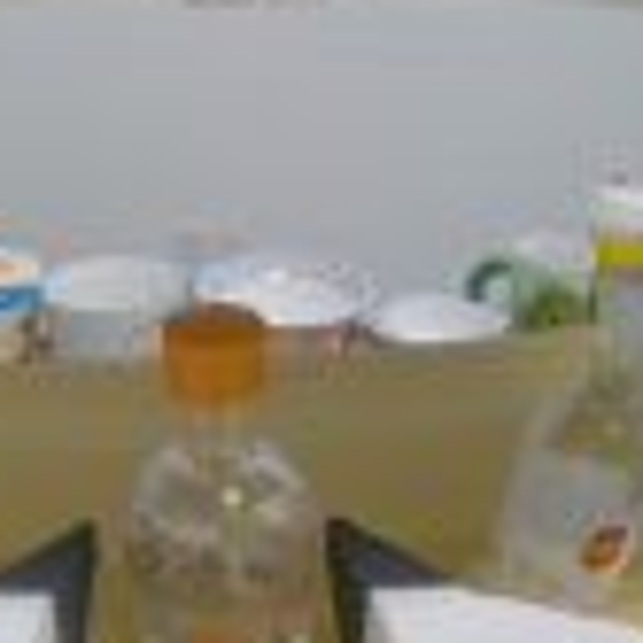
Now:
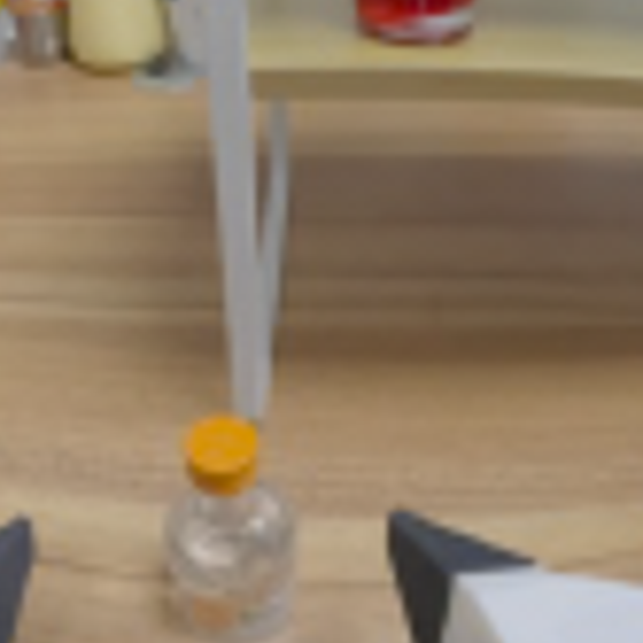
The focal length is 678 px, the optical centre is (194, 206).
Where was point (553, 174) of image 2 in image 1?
hidden
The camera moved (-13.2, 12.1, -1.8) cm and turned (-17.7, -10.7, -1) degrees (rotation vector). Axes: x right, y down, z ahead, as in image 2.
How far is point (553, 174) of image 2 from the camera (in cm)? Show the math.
Same point in image 1: hidden, so can't triangulate
Depth ≈ 41.6 cm
